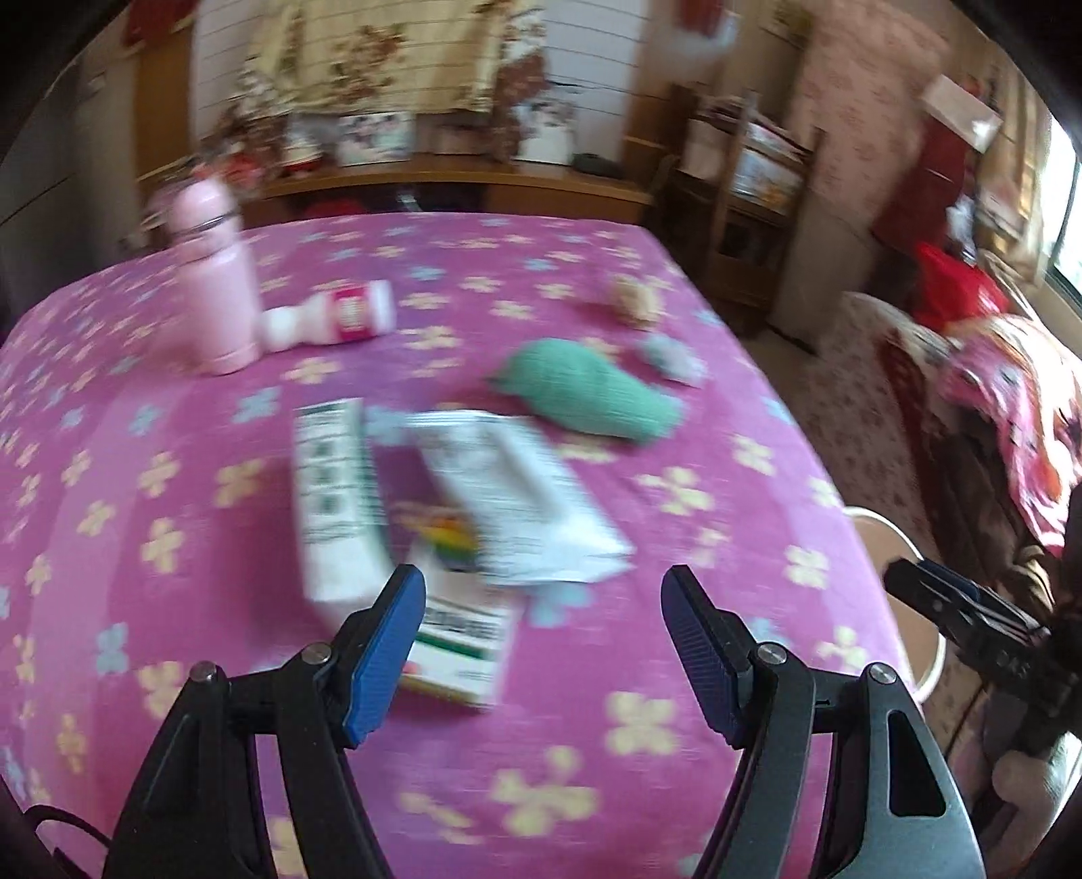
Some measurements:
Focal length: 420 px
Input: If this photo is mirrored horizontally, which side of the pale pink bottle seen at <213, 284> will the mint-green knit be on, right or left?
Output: left
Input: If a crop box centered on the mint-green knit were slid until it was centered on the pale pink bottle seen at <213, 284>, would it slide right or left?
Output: left
